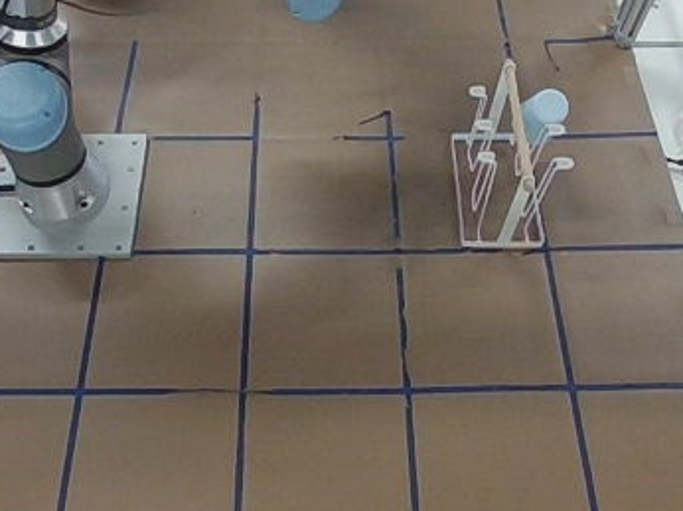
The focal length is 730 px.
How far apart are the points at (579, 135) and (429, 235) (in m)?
0.35
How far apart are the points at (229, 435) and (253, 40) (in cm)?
79.4
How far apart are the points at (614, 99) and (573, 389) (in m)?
0.59
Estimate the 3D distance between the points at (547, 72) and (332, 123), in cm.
42.5
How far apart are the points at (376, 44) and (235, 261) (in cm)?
54.9
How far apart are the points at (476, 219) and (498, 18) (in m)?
0.50
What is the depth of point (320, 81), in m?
1.36
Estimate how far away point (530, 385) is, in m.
1.06
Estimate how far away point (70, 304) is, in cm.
113.5
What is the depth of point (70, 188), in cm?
114.8
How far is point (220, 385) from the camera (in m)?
1.07
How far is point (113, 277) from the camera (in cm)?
115.8
